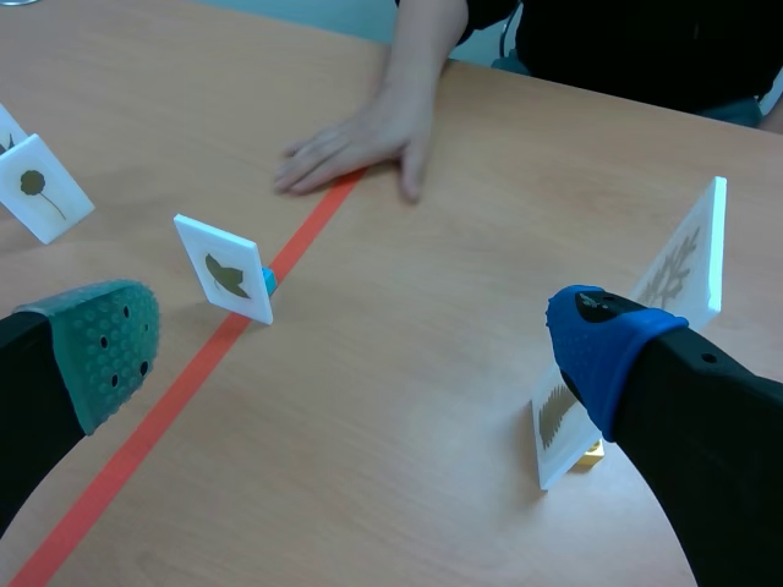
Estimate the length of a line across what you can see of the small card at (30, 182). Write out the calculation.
Real size ≈ 8.4 cm
Endpoints: (5, 150), (68, 229)
Size in pixels = √((68 − 5)² + (229 − 150)²) = 101 px
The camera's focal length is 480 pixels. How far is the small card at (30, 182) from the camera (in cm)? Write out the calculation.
Distance = focal length × real size ÷ size in pixels = 480 × 8.4 ÷ 101 = 39.9 cm
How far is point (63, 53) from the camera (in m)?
0.629
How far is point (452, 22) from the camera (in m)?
0.517
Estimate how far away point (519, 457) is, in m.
0.329
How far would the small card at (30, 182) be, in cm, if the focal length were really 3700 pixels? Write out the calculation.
Distance = focal length × real size ÷ size in pixels = 3700 × 8.4 ÷ 101 = 307.7 cm
